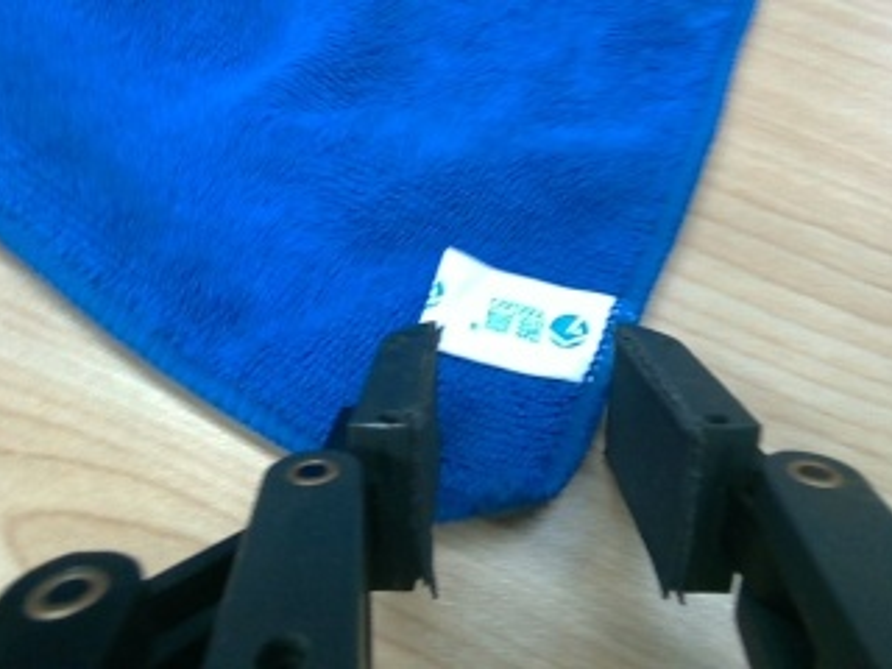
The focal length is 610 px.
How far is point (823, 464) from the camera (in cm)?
6.8
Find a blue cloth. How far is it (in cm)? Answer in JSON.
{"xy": [229, 160], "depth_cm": 12.6}
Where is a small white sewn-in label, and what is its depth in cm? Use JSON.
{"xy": [519, 324], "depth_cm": 10.3}
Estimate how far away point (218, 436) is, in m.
0.108
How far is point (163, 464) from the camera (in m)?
0.111
